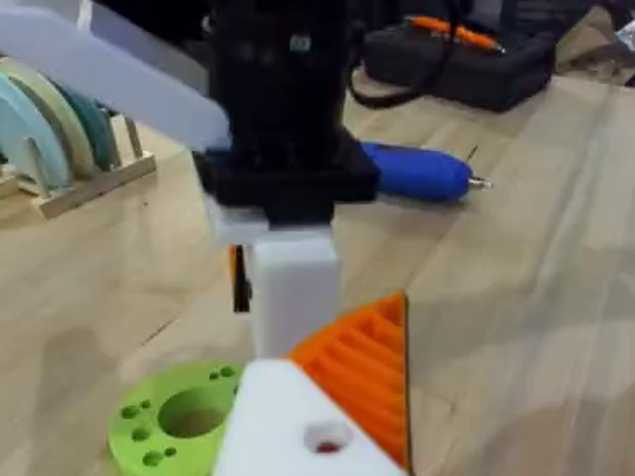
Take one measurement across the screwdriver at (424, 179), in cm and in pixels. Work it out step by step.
True span: about 4.5 cm
Edge pixels: (422, 200), (429, 152)
Apparent span = sqrt((429 - 422)^2 + (200 - 152)^2) = 49 px
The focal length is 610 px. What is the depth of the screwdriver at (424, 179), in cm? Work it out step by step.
Depth = focal length * true span / apparent span = 610 * 4.5 / 49 = 56.0 cm
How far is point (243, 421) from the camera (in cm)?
13.7
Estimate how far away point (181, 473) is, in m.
0.311
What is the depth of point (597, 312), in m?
0.463
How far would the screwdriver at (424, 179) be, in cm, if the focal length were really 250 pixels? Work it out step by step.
Depth = focal length * true span / apparent span = 250 * 4.5 / 49 = 23.0 cm
